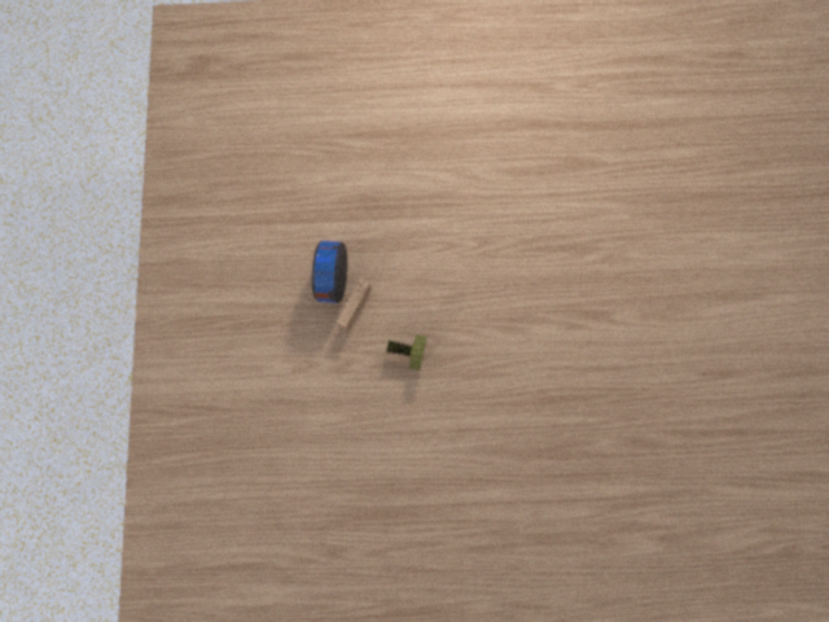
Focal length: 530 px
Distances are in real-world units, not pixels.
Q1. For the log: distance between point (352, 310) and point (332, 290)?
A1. 4.5 cm

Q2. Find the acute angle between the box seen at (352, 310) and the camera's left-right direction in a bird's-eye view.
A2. 63 deg

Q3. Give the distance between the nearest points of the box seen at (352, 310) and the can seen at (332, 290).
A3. 0.9 cm

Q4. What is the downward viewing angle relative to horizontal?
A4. 79 deg

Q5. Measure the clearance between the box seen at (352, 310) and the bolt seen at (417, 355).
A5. 5.9 cm

